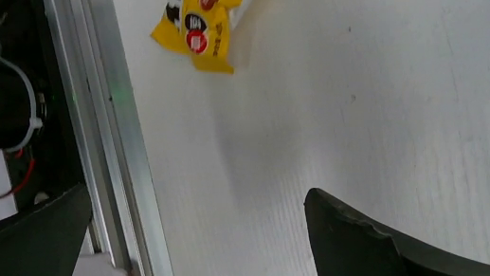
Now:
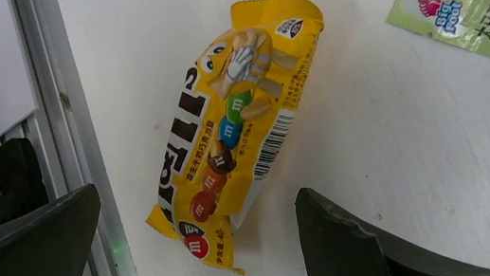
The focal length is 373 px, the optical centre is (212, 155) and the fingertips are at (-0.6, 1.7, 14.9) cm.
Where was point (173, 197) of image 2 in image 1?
out of view
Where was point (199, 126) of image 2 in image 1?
out of view
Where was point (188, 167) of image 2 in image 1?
out of view
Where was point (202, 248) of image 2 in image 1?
[201, 45]
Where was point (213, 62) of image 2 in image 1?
out of view
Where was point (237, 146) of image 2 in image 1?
out of view
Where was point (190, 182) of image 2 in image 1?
out of view
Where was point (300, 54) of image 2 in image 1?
out of view
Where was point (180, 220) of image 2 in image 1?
[187, 13]
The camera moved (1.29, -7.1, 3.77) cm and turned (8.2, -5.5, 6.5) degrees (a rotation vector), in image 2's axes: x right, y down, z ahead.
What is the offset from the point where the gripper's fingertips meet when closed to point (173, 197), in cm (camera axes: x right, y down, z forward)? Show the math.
Same point in image 1: out of view, so can't triangulate
Depth: about 15.7 cm
Right of the camera = (x - centre x) * depth / focal length = (173 - 212) * 15.7 / 373 = -1.6 cm
Down from the camera = (y - centre y) * depth / focal length = (197 - 155) * 15.7 / 373 = 1.8 cm
From the fingertips = (right, down, depth) - fingertips = (-1.6, 1.8, 15.7) - (-0.6, 1.7, 14.9) = (-1.0, 0.1, 0.8) cm
Between the fingers? yes
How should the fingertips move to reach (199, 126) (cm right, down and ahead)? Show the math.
Same point in image 1: out of view, so can't triangulate
Depth: about 14.9 cm
Right of the camera = (x - centre x) * depth / focal length = (199 - 212) * 14.9 / 373 = -0.5 cm
Down from the camera = (y - centre y) * depth / focal length = (126 - 155) * 14.9 / 373 = -1.2 cm
From the fingertips = (right, down, depth) - fingertips = (-0.5, -1.2, 14.9) - (-0.6, 1.7, 14.9) = (0.1, -2.9, 0.0) cm
Between the fingers? no
